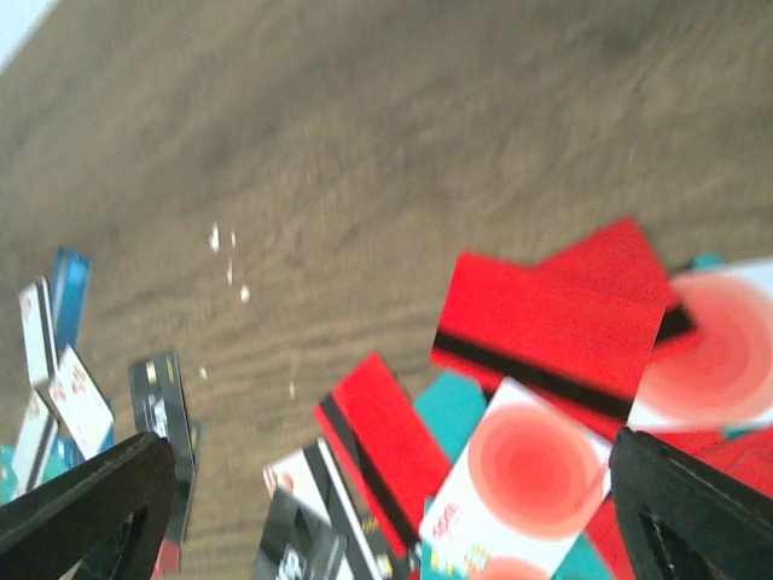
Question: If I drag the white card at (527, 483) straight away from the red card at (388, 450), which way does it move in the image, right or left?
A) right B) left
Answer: A) right

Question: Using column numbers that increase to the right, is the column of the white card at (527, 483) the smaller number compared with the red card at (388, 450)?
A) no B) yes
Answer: A) no

